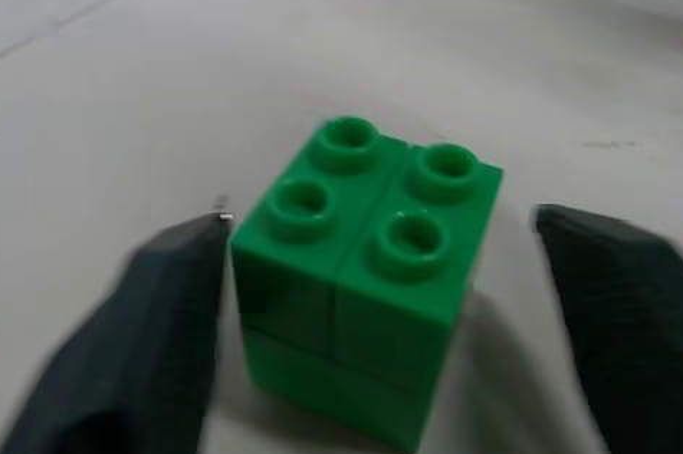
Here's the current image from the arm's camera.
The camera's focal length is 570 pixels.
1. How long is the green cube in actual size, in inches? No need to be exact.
2 inches
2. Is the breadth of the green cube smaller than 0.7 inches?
No
